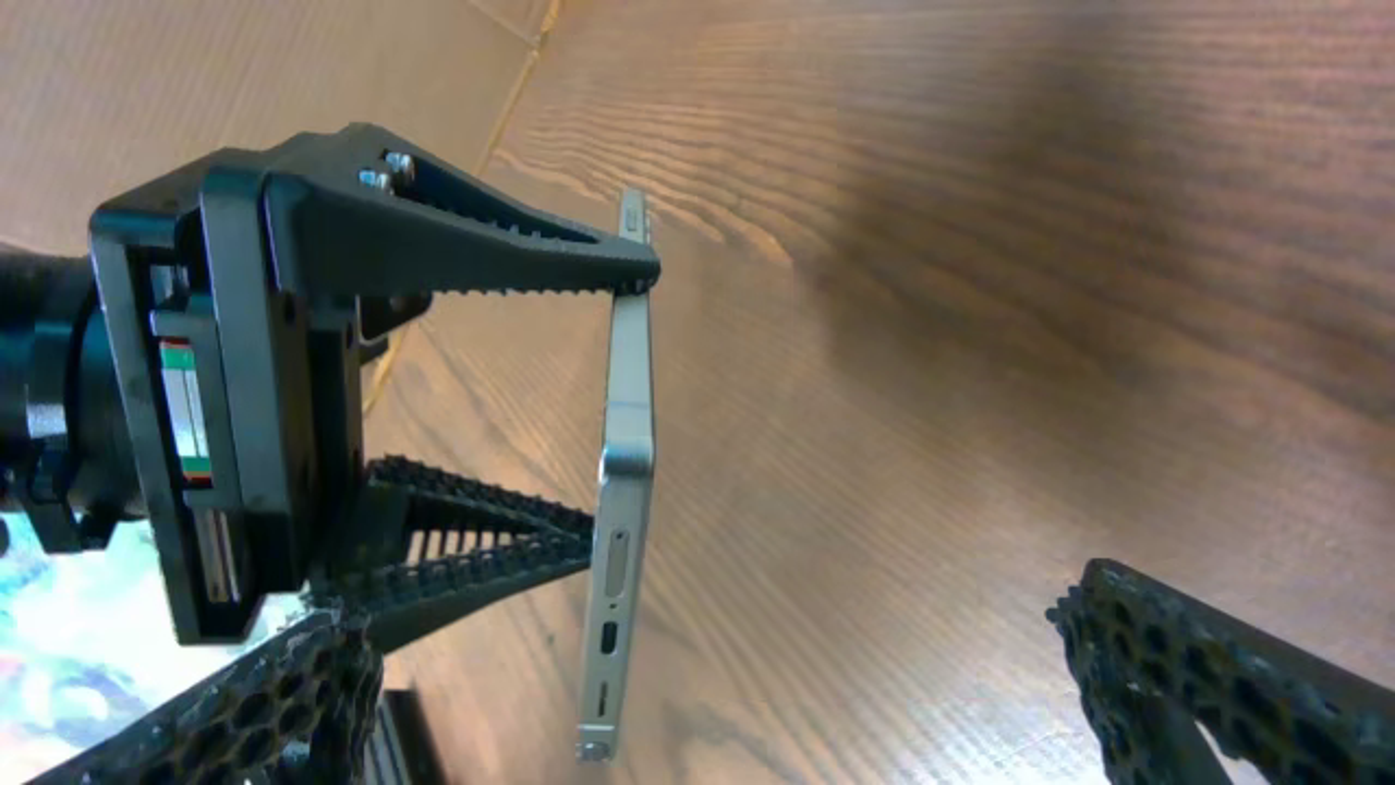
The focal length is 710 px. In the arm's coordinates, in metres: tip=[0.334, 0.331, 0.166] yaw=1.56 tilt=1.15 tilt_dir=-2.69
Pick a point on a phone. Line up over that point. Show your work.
Phone: at (626, 445)
Going straight down, the gripper lands at: (1122, 728)
Offset right in the picture ≈ -0.013 m
Offset up in the picture ≈ 0.034 m
Picture right, in the arm's axes = (cos(yaw), sin(yaw)) = (cos(1.56), sin(1.56)) = (0.011, 1.000)
Picture up, in the arm's axes = (-sin(yaw), cos(yaw)) = (-1.000, 0.011)
Move = offset right * picture right + offset up * picture up = -0.013 * (0.011, 1.000) + 0.034 * (-1.000, 0.011) = (-0.034, -0.013) m
Target = tip + move = (0.334, 0.331) + (-0.034, -0.013) = (0.300, 0.318) m
Length of the move = sqrt((-0.034)^2 + (-0.013)^2) = 0.036 m
Lined up before the move (within 0.02 m)? 0.036 >= 0.02, so no
